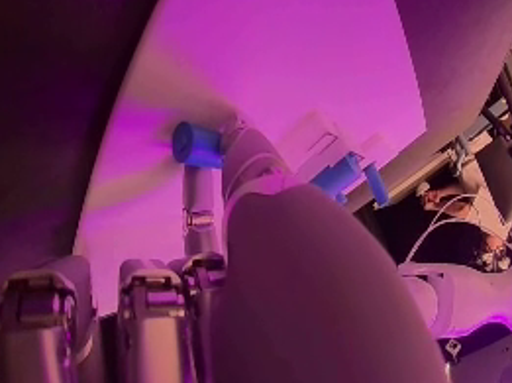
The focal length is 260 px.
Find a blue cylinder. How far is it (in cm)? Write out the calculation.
Position in the image: (199, 146)
Edge pixels: (173, 145), (220, 145)
Size in pixels = 220 - 173 = 47 px
Actual size: about 2.0 cm
Depth = focal length * actual size / size in pixels = 260 * 2.0 / 47 = 11.1 cm
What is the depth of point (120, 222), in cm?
14.3
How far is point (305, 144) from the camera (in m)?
0.156
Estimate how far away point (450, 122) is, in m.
0.376
